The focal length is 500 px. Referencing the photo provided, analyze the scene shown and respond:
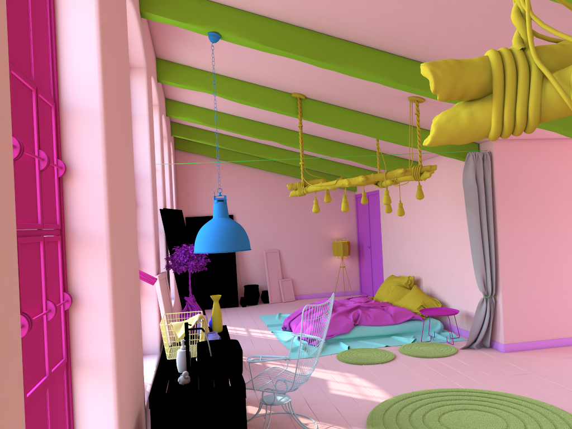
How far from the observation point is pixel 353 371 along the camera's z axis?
6.31m

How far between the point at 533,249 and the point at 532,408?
9.29 feet

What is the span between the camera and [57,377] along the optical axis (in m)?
2.12

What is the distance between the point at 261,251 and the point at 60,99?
398 inches

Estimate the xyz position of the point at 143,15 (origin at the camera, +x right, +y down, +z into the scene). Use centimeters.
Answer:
(-127, -183, 443)

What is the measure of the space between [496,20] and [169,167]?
6.15 m

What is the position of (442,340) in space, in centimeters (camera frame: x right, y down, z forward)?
(240, 185, 763)

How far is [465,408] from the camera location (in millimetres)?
4772

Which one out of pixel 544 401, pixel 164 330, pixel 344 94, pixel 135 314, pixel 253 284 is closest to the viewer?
pixel 135 314

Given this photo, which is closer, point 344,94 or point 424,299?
point 344,94

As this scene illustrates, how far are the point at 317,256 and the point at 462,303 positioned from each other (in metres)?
5.12

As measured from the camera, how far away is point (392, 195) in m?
10.4

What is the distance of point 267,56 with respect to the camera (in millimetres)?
5507

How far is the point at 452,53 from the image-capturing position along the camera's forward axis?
4521 mm

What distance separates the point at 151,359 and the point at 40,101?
3.17 meters

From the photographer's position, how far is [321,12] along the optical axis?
425 centimetres

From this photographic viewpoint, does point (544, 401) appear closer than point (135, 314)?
No

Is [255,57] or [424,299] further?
[424,299]

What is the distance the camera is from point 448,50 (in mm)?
4471

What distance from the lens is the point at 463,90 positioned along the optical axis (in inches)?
41.8

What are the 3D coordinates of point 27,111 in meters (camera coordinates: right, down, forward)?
(-0.98, -0.41, 1.88)

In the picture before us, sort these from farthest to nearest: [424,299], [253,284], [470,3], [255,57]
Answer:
[253,284]
[424,299]
[255,57]
[470,3]

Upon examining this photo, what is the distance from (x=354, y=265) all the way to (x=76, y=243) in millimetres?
10836
